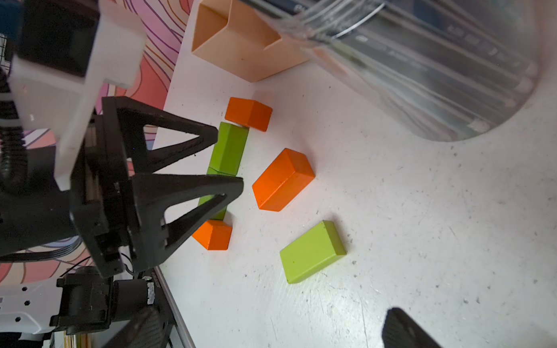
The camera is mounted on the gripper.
Is point x=302, y=44 set back farther from the camera than point x=463, y=153?
nope
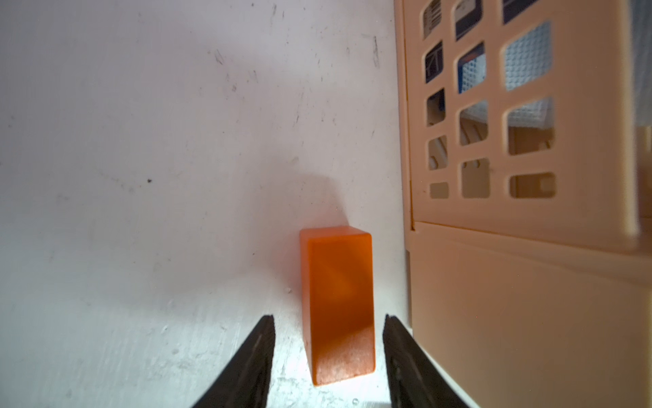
Is point x=196, y=172 set back farther from the camera than point x=581, y=356?
yep
